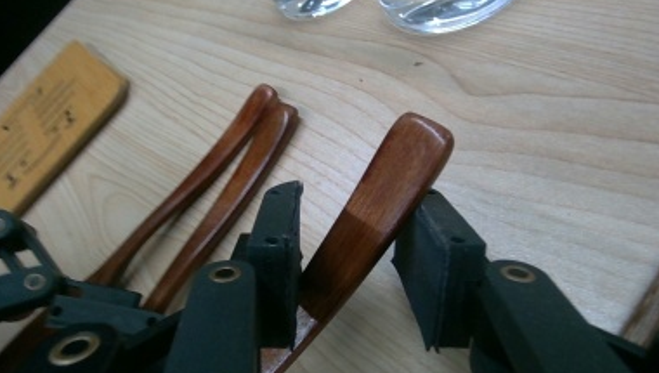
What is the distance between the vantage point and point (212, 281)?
0.065 meters

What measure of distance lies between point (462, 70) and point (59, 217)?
228 millimetres

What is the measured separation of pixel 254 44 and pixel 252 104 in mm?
57

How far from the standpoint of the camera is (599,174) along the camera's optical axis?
10.8cm

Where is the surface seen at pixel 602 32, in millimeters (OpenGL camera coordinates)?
(91, 51, -128)

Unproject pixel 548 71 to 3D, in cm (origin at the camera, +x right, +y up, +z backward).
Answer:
(7.4, 3.9, -12.9)

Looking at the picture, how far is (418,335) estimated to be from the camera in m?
0.108

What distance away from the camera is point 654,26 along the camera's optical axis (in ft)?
0.397

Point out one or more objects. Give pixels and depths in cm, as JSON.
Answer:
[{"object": "pale wooden table", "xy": [559, 137], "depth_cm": 11.7}]

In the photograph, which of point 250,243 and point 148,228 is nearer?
point 250,243

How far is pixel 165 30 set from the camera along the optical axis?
0.267 meters

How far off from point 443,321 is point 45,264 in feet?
0.394

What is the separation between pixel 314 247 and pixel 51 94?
27.5cm

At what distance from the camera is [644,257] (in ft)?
0.311

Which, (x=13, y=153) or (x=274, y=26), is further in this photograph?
(x=13, y=153)

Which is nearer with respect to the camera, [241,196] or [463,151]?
[463,151]

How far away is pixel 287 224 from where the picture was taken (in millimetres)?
78

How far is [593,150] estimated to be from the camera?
111 millimetres
